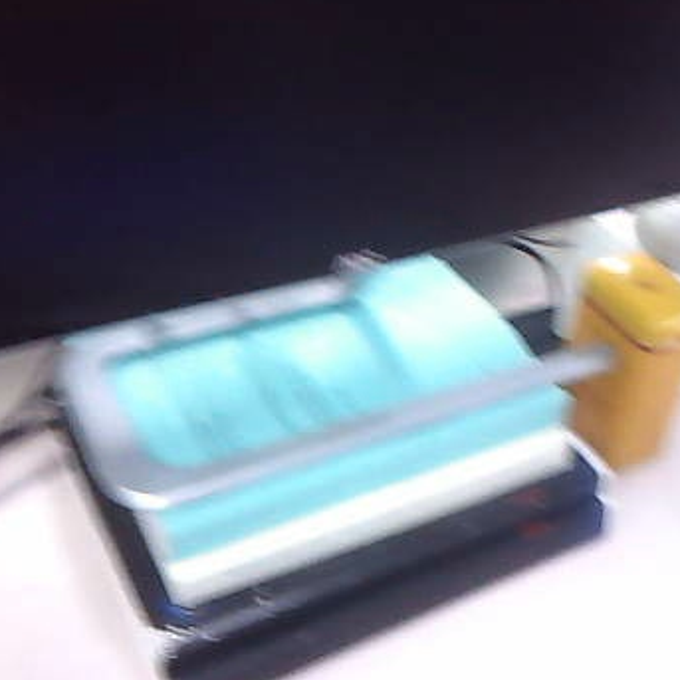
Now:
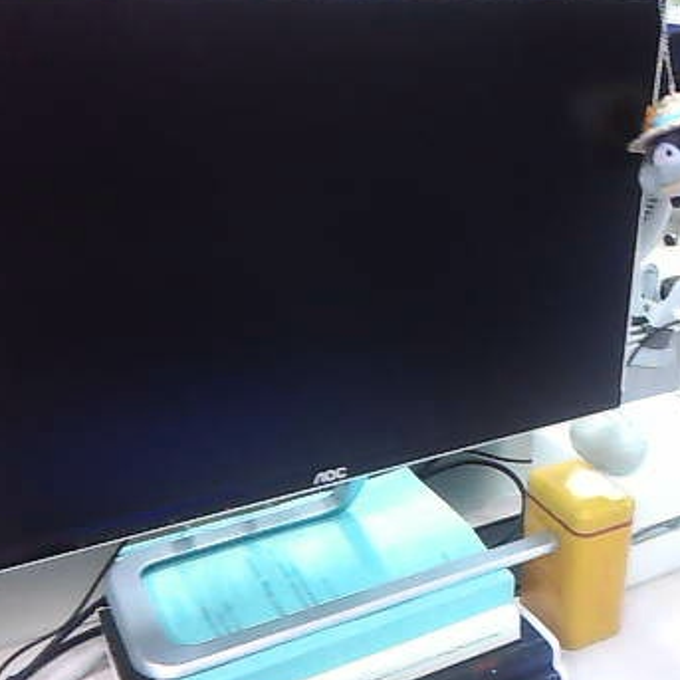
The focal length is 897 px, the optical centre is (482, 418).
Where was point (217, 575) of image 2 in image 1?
[201, 376]
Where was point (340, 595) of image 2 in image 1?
[360, 411]
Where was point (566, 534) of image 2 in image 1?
[626, 346]
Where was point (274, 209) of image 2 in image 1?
out of view
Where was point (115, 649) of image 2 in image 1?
[78, 460]
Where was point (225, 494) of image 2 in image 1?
[217, 282]
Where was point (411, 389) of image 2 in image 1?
[468, 150]
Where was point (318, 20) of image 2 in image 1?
out of view
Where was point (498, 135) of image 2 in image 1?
out of view
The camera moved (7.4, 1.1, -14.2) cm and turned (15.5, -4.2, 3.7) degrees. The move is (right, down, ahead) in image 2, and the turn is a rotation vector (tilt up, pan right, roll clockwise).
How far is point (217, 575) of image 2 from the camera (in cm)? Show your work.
In image 1: (201, 376)
Lens distortion: small
With the camera's turn undone = (201, 376) rotated by (-15.5, 4.2, -3.7) degrees = (271, 637)
Shift in y = 637 - 575 = 62 px
Pixels from centre = 637 - 418 = 219 px
Depth = (focal length * move down - pixels from centre * move ahead) / shift = (897 * 1.1 - 219 * (-14.2)) / 62 = (986.7 - (-3109.8)) / 62 = 4096.5 / 62 = 66.1 cm
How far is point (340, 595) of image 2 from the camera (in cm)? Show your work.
In image 1: (360, 411)
Lens distortion: small
With the camera's turn undone = (360, 411) rotated by (-15.5, 4.2, -3.7) degrees = (431, 664)
Shift in x = 431 - 340 = 91 px
Pixels from centre = 431 - 482 = -51 px
Depth = (focal length * move right - pixels from centre * move ahead) / shift = (897 * 7.4 - (-51) * (-14.2)) / 91 = (6637.8 - 724.2) / 91 = 5913.6 / 91 = 65.0 cm
